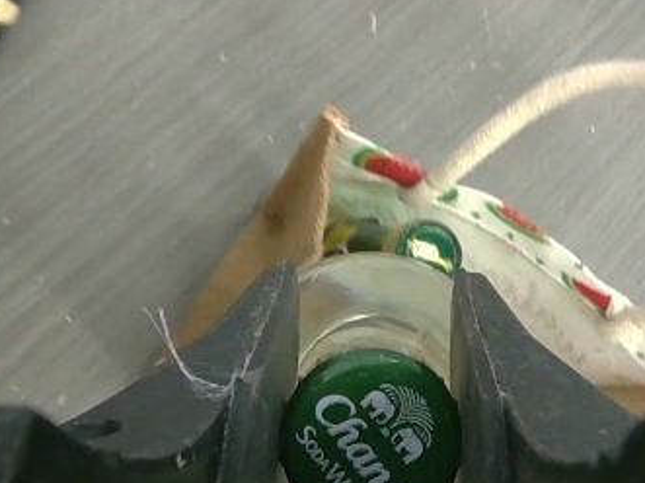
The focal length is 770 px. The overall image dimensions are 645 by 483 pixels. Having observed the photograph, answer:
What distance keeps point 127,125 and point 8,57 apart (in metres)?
0.075

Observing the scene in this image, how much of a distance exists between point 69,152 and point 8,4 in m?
0.084

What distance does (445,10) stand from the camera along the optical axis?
1.652ft

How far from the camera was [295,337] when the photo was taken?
0.119 m

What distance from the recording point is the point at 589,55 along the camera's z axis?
1.716ft

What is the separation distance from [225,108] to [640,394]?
279 mm

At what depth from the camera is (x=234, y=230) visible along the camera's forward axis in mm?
448

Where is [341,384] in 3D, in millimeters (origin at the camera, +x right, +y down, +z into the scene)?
(3, 21, 112)

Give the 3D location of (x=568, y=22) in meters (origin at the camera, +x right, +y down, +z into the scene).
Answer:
(0.175, -0.156, 0.524)

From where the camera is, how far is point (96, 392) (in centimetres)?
41.7

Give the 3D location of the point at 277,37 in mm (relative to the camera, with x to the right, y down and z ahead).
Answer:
(-28, -128, 474)

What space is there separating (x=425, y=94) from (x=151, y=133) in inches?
6.88

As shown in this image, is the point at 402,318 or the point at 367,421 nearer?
the point at 367,421

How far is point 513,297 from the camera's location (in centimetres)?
34.8

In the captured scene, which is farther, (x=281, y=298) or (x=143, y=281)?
(x=143, y=281)

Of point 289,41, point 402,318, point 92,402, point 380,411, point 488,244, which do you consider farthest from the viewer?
point 289,41

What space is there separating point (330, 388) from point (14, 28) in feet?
1.312

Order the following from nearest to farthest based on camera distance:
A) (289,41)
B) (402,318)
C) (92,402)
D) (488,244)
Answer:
1. (402,318)
2. (488,244)
3. (92,402)
4. (289,41)

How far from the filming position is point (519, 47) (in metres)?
0.511

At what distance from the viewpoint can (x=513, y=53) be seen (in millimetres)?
510

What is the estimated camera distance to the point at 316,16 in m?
0.482

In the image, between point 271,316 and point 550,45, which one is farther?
point 550,45

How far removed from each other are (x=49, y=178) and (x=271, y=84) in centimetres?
13.9
